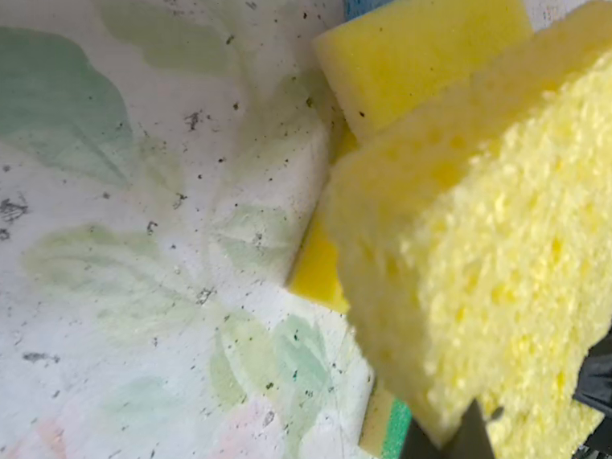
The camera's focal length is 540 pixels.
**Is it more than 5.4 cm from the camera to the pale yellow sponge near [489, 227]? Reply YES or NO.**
YES

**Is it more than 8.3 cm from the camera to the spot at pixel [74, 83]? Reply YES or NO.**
YES

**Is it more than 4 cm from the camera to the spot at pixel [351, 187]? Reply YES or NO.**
YES

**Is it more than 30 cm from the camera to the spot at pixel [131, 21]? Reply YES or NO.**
NO

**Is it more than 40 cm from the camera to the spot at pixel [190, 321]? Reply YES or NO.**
NO

